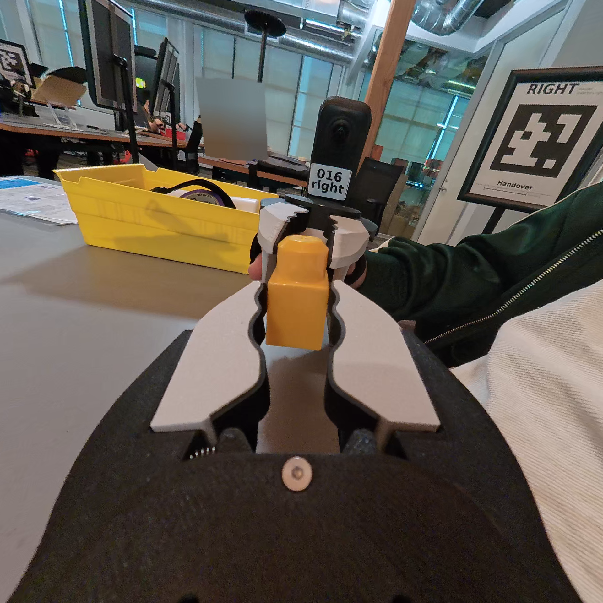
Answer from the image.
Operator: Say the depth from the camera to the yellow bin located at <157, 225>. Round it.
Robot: The z-distance from the camera to the yellow bin located at <157, 225> is 36 cm.
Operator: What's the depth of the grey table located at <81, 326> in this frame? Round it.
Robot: The grey table located at <81, 326> has a depth from the camera of 25 cm.
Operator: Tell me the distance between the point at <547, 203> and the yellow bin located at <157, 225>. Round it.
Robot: Measured in 3D, the distance from the point at <547, 203> to the yellow bin located at <157, 225> is 91 cm.
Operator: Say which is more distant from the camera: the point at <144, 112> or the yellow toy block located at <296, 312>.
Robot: Given the point at <144, 112> and the yellow toy block located at <296, 312>, the farther one from the lens is the point at <144, 112>.
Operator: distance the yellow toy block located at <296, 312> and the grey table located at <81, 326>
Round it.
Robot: The distance separating the yellow toy block located at <296, 312> and the grey table located at <81, 326> is roughly 24 cm.
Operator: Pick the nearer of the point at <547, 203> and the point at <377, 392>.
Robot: The point at <547, 203> and the point at <377, 392> differ in depth, and the closer of them is the point at <377, 392>.
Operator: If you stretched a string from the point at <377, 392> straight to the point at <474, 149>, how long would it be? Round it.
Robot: The actual distance between the point at <377, 392> and the point at <474, 149> is close to 396 cm.
